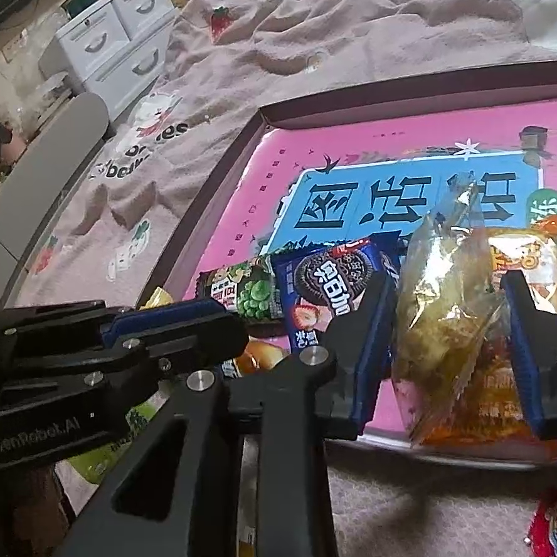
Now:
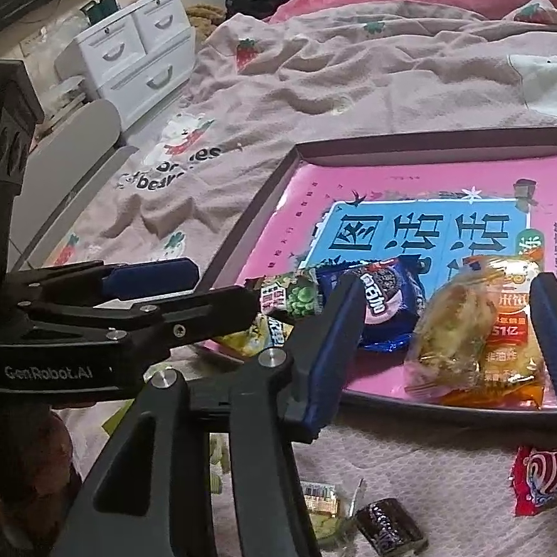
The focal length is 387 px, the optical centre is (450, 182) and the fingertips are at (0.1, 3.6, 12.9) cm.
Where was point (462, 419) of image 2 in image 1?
[458, 464]
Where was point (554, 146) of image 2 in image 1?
out of view
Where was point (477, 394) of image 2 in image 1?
[468, 429]
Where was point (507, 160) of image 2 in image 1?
[510, 105]
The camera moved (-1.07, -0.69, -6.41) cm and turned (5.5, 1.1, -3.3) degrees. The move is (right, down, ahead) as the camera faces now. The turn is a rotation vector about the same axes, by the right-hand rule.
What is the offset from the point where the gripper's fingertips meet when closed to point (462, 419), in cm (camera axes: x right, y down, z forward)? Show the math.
In image 1: (458, 464)
Lens distortion: too large to triangulate
Depth ~ 16.1 cm
Right of the camera ~ 0.6 cm
Down from the camera ~ 11.4 cm
From the fingertips = (right, down, depth) - fingertips = (0.6, 11.4, 16.1) - (0.1, 3.6, 12.9) = (0.5, 7.8, 3.2) cm
Would closing now pinch that exact spot? no
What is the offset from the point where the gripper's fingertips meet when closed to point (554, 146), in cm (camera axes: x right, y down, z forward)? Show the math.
In image 1: out of view, so can't triangulate
Depth ~ 31.6 cm
Right of the camera ~ 8.8 cm
Down from the camera ~ -3.0 cm
From the fingertips = (right, down, depth) - fingertips = (8.8, -3.0, 31.6) - (0.1, 3.6, 12.9) = (8.7, -6.6, 18.7) cm
Would closing now pinch that exact spot? no
